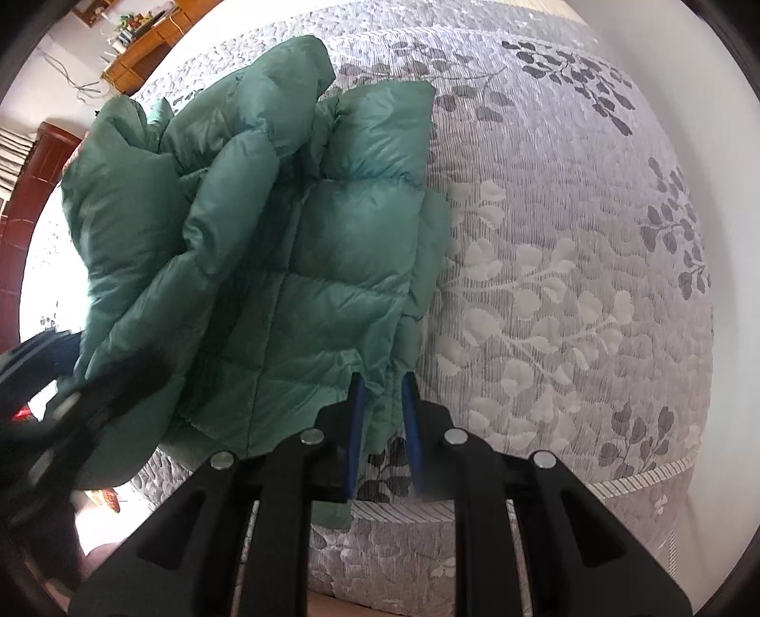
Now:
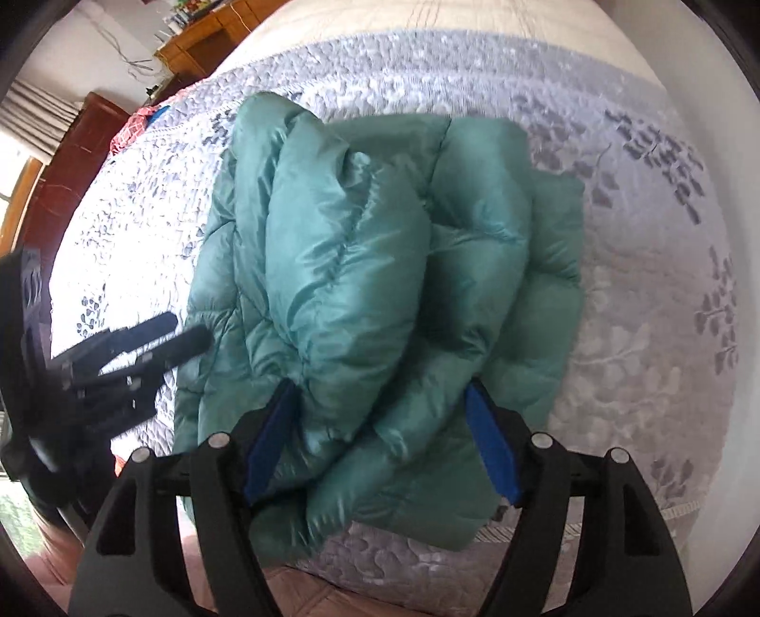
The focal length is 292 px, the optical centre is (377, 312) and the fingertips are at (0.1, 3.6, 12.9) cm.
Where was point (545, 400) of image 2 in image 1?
[385, 322]
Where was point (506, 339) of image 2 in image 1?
[313, 254]
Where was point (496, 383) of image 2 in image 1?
[309, 309]
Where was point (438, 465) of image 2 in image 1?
[265, 412]
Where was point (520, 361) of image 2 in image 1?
[337, 279]
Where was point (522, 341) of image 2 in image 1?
[337, 254]
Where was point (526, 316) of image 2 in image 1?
[338, 225]
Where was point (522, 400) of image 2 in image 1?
[349, 323]
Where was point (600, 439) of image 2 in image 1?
[522, 386]
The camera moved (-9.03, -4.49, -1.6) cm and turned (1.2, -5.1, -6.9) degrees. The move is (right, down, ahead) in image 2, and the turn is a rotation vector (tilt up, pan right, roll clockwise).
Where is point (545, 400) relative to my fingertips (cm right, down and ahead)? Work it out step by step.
Same point in image 1: (385, 322)
Lens distortion: too large to triangulate
Depth ≈ 15.3 cm
Right of the camera ≈ 10.4 cm
Down from the camera ≈ 5.4 cm
From the fingertips = (right, down, depth) − fingertips = (10.4, 5.4, 15.3) − (0.1, 3.6, 12.9) = (10.3, 1.8, 2.4) cm
Between the fingers? no
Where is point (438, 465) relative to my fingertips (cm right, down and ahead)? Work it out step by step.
Same point in image 1: (265, 412)
Lens distortion: too large to triangulate
Depth ≈ 16.3 cm
Right of the camera ≈ 3.9 cm
Down from the camera ≈ 9.6 cm
From the fingertips = (right, down, depth) − fingertips = (3.9, 9.6, 16.3) − (0.1, 3.6, 12.9) = (3.8, 6.0, 3.4) cm
Between the fingers? no
